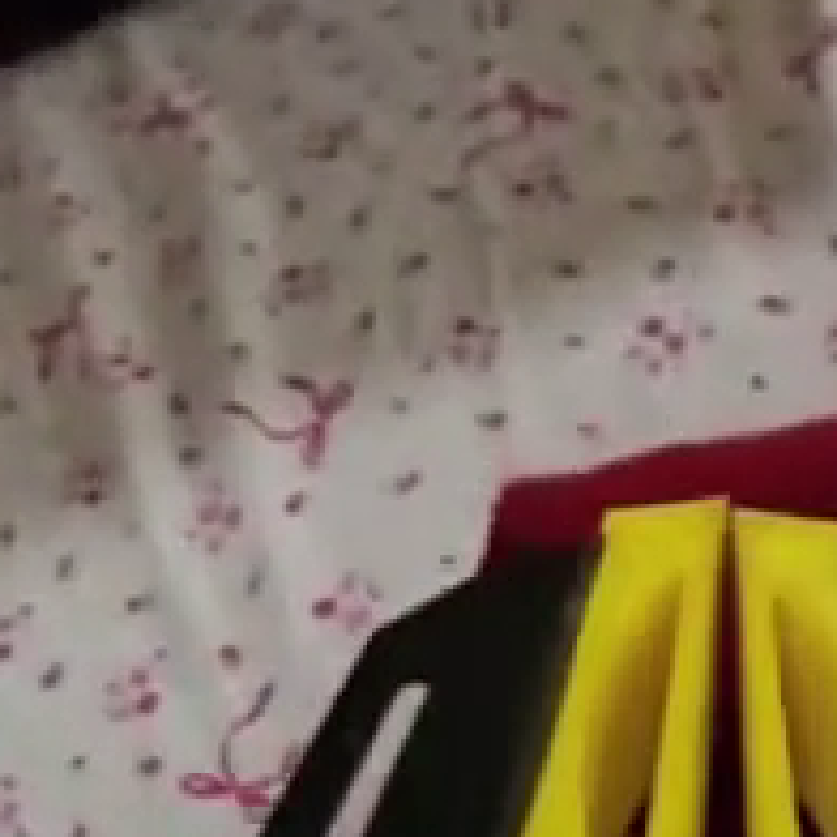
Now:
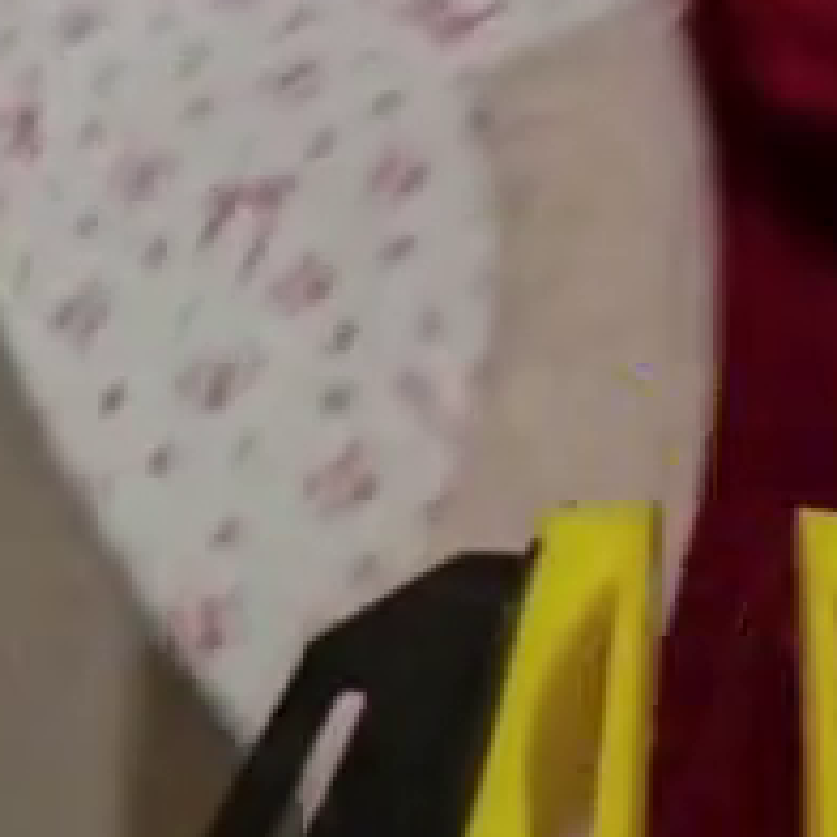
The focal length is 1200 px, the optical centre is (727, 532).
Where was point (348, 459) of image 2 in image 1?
out of view
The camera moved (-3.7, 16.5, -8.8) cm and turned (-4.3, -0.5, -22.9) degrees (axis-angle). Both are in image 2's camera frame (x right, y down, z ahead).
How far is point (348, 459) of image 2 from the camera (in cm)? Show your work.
In image 1: out of view, so can't triangulate
Depth ≈ 32.2 cm
